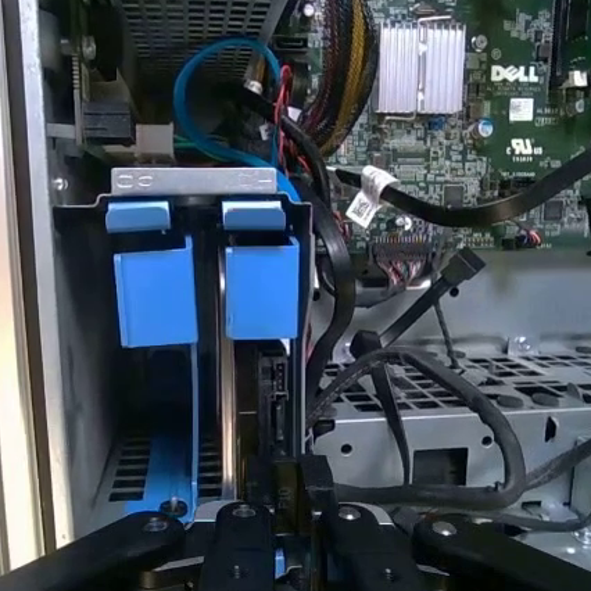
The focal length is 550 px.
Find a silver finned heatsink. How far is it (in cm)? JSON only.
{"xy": [422, 52], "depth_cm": 27.2}
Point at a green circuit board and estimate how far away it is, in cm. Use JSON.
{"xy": [541, 121], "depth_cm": 29.0}
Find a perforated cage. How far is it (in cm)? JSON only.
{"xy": [175, 10], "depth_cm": 16.6}
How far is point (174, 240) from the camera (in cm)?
15.2
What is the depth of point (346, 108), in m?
0.215
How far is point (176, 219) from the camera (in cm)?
15.2
